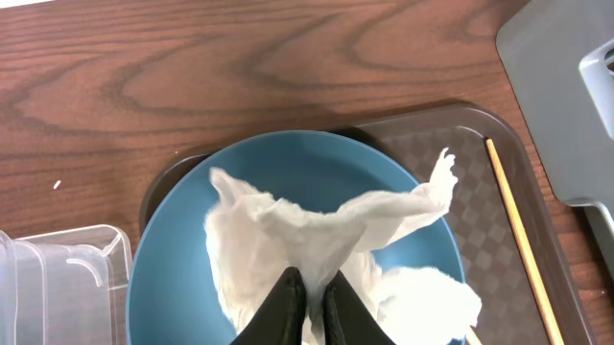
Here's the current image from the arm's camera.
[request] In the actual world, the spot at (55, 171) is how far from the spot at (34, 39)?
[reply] 0.124 m
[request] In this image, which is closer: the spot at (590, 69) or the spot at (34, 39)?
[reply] the spot at (590, 69)
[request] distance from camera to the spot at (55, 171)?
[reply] 0.246 m
